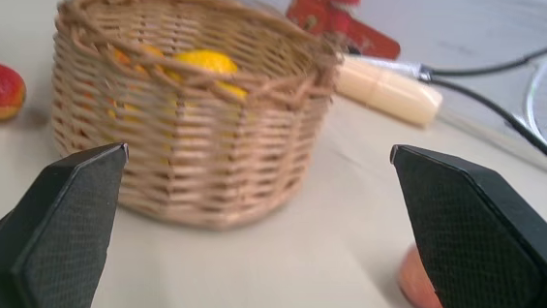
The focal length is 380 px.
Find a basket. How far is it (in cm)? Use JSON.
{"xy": [219, 155], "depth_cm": 21.8}
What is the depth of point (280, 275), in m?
0.224
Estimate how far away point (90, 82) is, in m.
0.224
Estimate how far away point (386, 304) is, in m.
0.225
